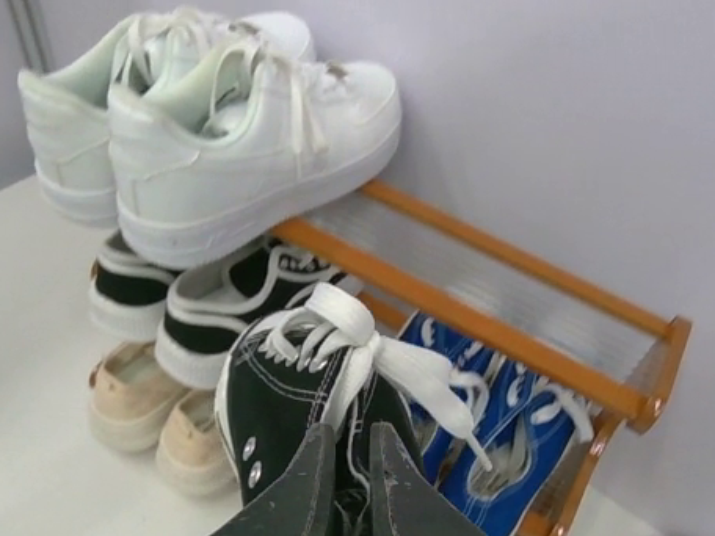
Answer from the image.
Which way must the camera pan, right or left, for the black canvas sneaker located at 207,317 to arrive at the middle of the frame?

left

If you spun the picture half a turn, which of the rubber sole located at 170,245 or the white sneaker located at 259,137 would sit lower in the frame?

the white sneaker

